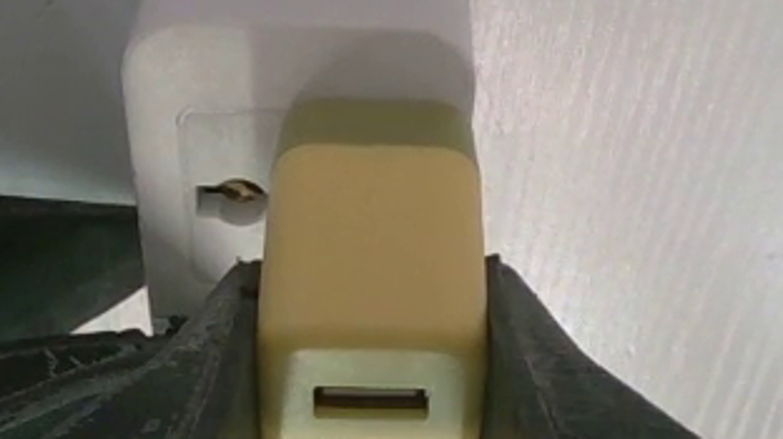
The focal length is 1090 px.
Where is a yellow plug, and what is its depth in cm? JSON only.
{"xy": [372, 294], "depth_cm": 12.0}
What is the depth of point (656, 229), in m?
0.203
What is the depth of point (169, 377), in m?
0.100
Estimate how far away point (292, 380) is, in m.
0.119
